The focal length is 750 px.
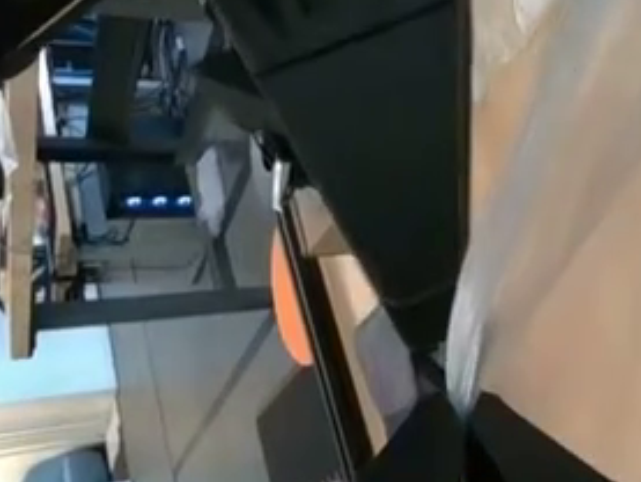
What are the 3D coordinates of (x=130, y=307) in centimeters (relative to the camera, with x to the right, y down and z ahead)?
(-53.7, 19.3, 220.5)

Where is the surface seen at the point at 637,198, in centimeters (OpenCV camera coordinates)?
(13.5, -1.8, 30.9)

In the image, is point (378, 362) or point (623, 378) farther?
point (378, 362)

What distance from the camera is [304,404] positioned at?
263.8 cm

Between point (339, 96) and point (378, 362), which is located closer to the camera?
point (339, 96)

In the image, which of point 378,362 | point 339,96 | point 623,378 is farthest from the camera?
point 378,362

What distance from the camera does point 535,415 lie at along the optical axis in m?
0.374

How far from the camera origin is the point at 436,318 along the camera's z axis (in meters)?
0.125

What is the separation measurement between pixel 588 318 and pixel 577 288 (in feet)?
0.051

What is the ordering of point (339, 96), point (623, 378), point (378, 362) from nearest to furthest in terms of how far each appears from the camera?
point (339, 96) < point (623, 378) < point (378, 362)

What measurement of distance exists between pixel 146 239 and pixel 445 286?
3915mm

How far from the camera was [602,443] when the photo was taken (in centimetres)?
33.0

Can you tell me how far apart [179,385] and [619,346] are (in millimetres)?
3950

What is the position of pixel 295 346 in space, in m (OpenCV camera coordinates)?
(-0.025, 0.112, 0.793)

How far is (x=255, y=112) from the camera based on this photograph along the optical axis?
0.166m

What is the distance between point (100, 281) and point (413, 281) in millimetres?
3844

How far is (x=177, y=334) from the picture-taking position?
4.102 metres

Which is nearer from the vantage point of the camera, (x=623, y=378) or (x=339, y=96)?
(x=339, y=96)

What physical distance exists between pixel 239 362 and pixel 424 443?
10.541ft

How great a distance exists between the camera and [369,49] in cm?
10.5

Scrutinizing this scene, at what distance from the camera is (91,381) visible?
505.9 cm

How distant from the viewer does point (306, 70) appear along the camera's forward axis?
0.345 ft

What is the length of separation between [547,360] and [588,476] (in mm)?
308
